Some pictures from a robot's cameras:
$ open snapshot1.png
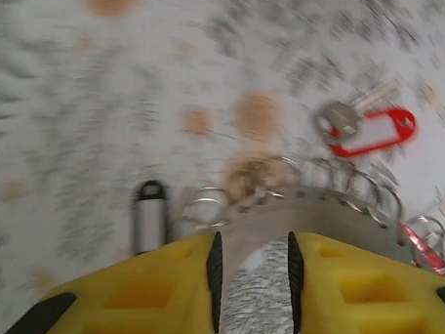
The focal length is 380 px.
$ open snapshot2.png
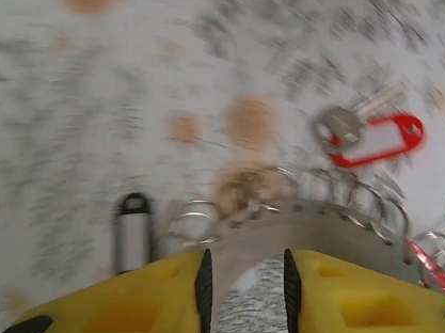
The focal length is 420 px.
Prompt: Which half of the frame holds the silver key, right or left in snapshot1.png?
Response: right

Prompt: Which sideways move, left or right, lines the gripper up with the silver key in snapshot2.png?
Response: right

